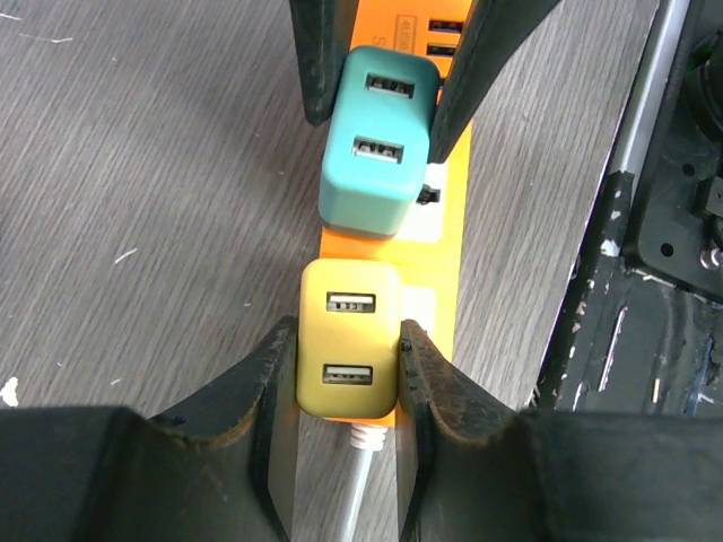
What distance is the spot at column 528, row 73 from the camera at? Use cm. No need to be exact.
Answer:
23 centimetres
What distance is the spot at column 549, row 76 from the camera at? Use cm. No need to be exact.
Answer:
23 centimetres
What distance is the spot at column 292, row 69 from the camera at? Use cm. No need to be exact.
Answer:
21 centimetres
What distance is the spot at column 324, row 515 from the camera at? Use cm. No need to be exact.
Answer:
19 centimetres
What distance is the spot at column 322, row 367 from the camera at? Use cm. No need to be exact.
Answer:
12 centimetres
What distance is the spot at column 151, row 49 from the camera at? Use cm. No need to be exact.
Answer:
20 centimetres
